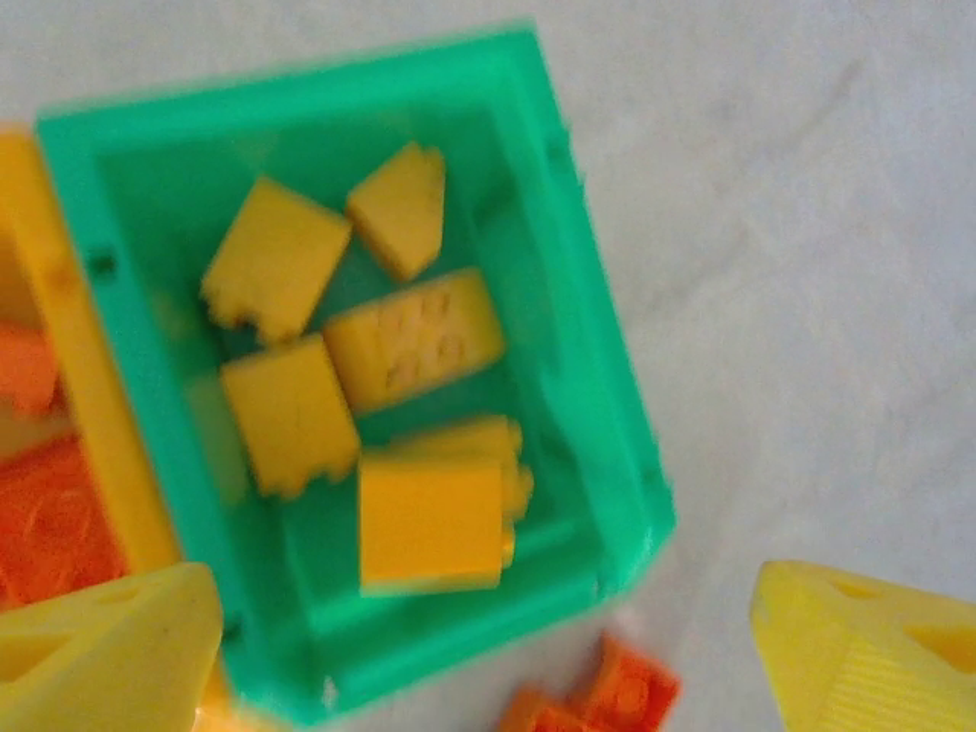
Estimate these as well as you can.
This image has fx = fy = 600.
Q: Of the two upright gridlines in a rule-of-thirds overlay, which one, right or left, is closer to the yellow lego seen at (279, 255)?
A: left
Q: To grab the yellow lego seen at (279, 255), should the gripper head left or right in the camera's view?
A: left
